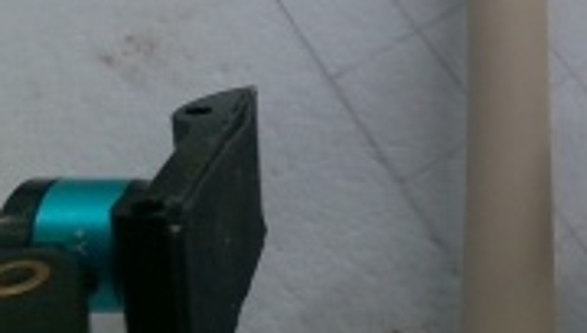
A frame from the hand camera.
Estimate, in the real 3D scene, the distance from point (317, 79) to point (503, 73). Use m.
The distance is about 0.035m.
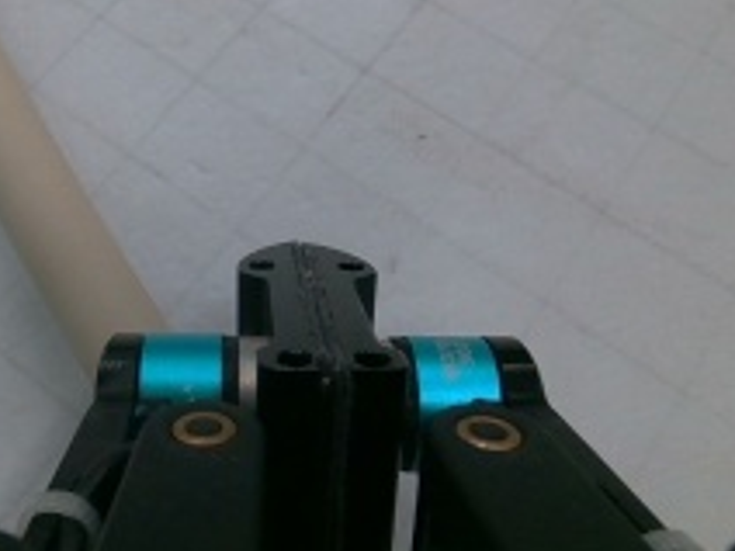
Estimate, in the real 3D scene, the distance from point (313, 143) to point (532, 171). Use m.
The distance is about 0.038m.
